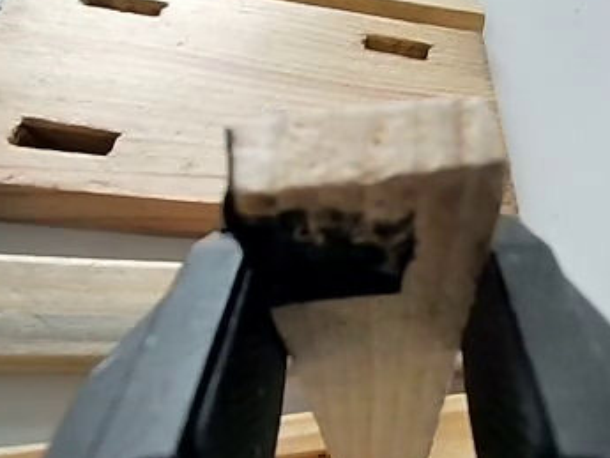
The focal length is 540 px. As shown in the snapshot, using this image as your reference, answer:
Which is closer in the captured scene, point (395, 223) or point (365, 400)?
point (395, 223)

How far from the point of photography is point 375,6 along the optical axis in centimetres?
29.0

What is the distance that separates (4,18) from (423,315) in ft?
0.811

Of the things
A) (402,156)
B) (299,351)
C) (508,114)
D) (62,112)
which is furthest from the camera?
(508,114)

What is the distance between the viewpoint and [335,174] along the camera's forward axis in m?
0.064

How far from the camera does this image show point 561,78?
0.300m

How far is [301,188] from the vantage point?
6.4 centimetres

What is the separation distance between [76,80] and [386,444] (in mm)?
188

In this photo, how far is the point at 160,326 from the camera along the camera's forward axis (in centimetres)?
7.0

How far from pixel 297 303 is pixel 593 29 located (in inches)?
13.81

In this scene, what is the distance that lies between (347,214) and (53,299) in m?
0.144

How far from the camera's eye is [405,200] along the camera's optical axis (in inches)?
2.53

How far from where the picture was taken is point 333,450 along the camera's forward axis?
12.2 cm

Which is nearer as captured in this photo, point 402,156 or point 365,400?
point 402,156

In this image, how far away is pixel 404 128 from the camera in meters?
0.064

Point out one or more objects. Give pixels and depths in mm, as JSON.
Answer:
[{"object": "slotted leg", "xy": [32, 308], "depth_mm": 182}]

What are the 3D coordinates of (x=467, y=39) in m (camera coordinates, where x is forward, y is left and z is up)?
(0.274, -0.087, 0.102)

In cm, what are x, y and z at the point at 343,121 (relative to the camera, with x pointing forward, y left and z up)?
(6.6, -0.5, 1.3)
